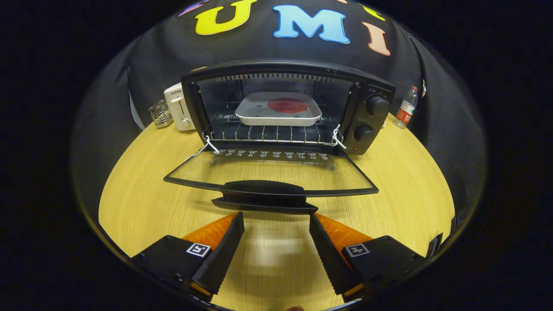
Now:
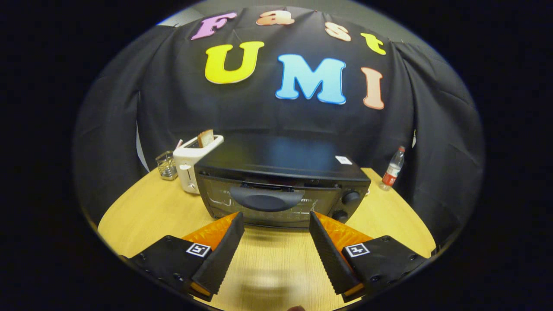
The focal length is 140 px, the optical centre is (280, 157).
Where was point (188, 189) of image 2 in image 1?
[182, 126]
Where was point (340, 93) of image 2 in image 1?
[343, 35]
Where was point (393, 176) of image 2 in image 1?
[408, 113]
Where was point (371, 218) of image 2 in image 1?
[393, 153]
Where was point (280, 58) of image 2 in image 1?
[275, 7]
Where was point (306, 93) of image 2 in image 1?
[307, 33]
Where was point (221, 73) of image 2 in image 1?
[213, 26]
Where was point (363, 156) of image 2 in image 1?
hidden
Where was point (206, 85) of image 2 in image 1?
[198, 39]
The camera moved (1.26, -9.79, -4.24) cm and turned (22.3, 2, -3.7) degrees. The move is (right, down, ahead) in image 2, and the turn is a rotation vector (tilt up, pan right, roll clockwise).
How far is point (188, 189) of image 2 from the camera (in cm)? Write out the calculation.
In image 1: (182, 126)
Lens distortion: too large to triangulate
Estimated depth ≈ 33.7 cm
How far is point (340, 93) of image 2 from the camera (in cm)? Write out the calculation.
In image 1: (343, 35)
Lens distortion: too large to triangulate
Estimated depth ≈ 60.1 cm
